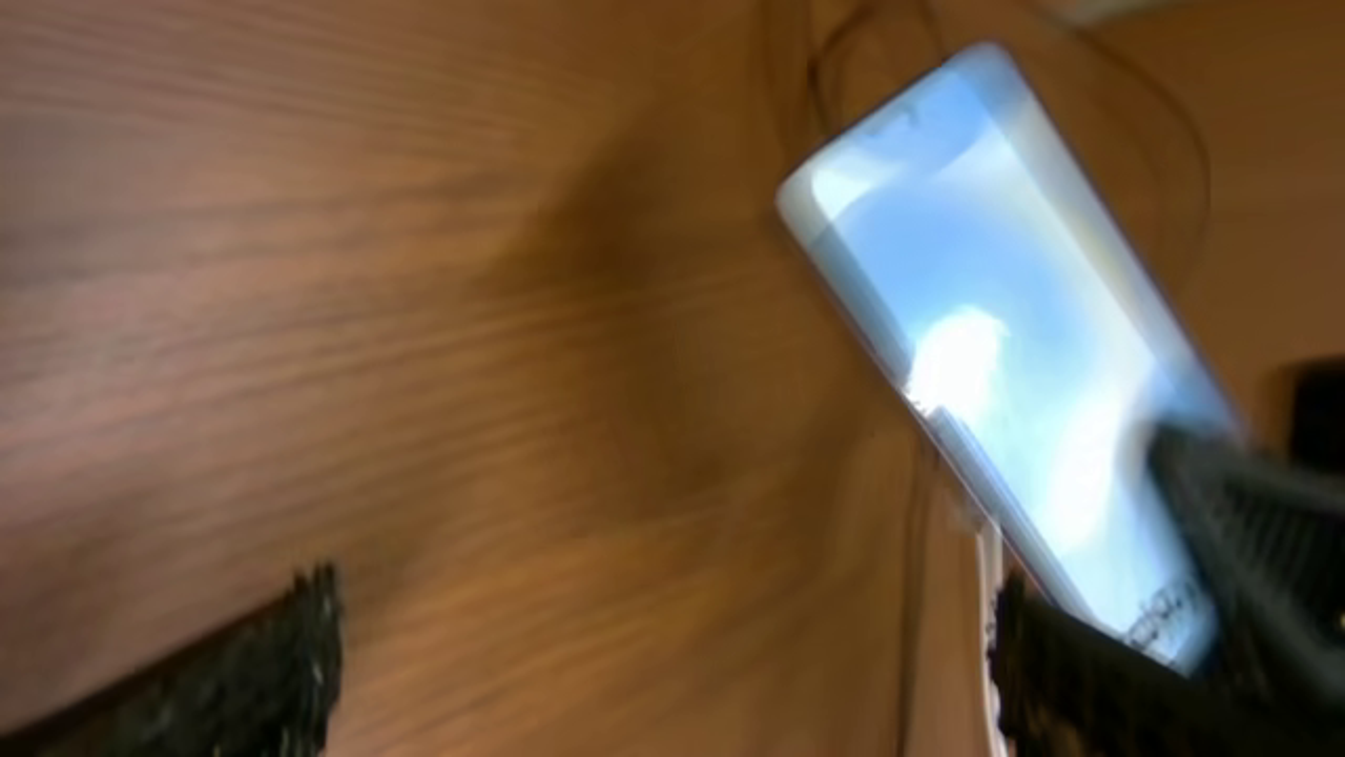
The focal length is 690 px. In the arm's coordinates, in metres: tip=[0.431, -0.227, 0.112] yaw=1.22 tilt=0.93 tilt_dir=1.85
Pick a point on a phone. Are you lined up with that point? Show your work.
Phone: at (955, 230)
Going straight down, the gripper lands at: (329, 516)
Offset right in the picture ≈ 0.085 m
Offset up in the picture ≈ 0.070 m
Picture right, in the arm's axes = (cos(yaw), sin(yaw)) = (cos(1.22), sin(1.22)) = (0.344, 0.939)
Picture up, in the arm's axes = (-sin(yaw), cos(yaw)) = (-0.939, 0.344)
Move = offset right * picture right + offset up * picture up = 0.085 * (0.344, 0.939) + 0.070 * (-0.939, 0.344) = (-0.036, 0.104) m
Goal = tip + move = (0.431, -0.227) + (-0.036, 0.104) = (0.395, -0.123) m
Distance to move = sqrt((-0.036)^2 + 0.104^2) = 0.110 m
Lined up (within 0.02 m)? 0.110 >= 0.02, so no
